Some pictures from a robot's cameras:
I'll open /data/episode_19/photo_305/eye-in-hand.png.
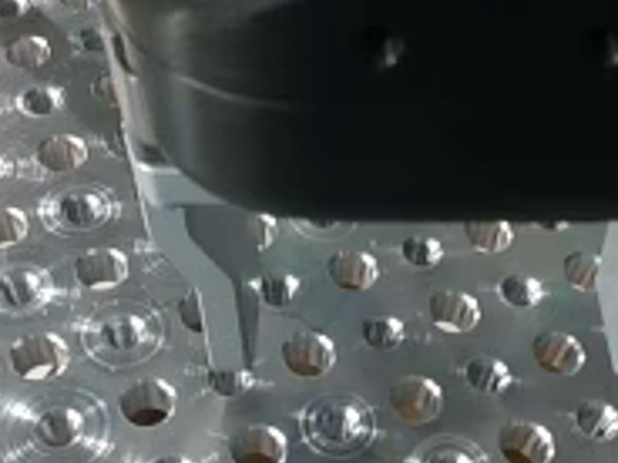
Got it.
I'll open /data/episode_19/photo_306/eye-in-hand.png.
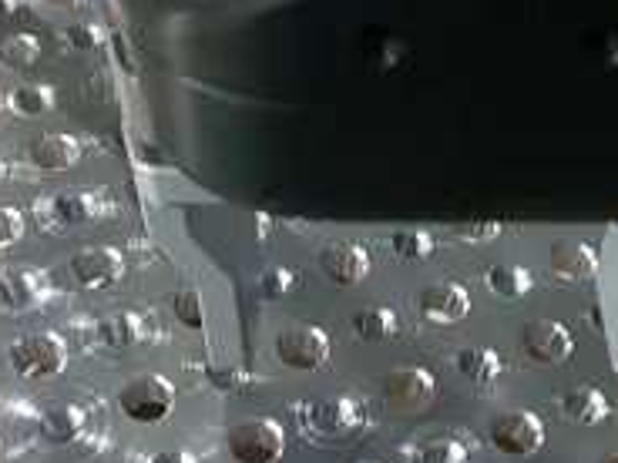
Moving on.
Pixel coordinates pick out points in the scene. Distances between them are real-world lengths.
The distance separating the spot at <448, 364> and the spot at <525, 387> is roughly 1.4 cm.
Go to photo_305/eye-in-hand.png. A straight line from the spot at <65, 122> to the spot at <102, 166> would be 1.3 cm long.
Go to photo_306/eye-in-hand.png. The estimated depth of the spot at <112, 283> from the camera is 18.6 cm.
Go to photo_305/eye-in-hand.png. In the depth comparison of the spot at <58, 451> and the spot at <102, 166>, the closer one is the spot at <58, 451>.
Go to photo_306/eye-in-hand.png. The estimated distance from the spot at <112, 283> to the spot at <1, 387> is 2.7 cm.
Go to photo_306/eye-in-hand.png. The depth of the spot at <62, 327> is 17.9 cm.
